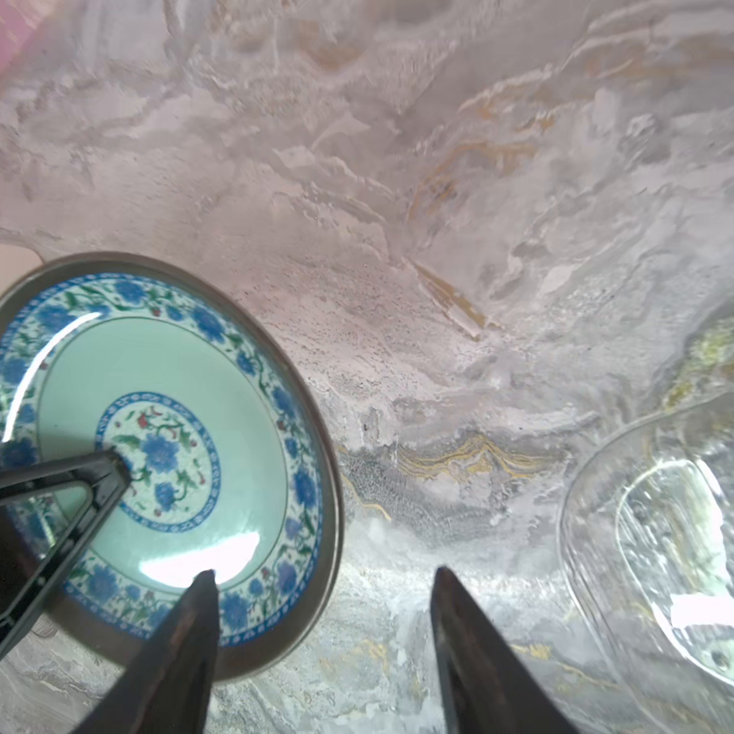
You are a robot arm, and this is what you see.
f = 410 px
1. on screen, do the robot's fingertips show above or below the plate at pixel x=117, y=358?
Below.
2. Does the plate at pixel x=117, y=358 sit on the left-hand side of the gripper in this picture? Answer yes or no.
Yes.
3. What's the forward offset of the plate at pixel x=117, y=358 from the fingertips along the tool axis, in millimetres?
80 mm.
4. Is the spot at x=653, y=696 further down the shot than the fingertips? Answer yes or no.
Yes.
